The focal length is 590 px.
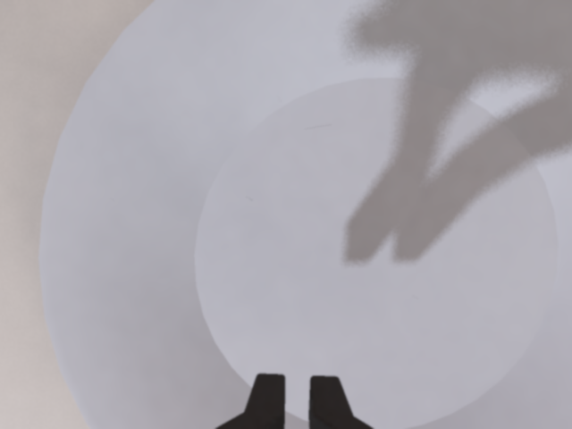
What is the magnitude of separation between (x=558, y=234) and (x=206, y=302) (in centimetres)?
11.2

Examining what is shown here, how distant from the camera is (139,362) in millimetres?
180

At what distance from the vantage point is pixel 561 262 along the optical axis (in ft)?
0.615

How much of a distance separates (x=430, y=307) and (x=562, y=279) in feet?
0.139

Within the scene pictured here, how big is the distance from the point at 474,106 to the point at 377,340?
78mm

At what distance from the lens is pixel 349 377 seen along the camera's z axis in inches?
7.56

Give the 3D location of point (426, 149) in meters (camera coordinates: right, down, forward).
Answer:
(0.043, -0.020, 0.180)

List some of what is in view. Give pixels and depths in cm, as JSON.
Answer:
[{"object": "plate", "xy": [361, 214], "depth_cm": 18.3}]

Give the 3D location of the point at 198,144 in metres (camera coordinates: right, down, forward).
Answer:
(-0.026, -0.021, 0.174)

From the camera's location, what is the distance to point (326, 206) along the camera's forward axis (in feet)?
0.598

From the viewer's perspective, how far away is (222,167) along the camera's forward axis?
0.179 metres

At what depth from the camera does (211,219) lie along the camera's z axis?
0.182 m

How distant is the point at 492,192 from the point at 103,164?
0.117 metres

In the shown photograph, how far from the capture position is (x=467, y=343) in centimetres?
19.2

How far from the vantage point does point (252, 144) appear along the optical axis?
178 mm
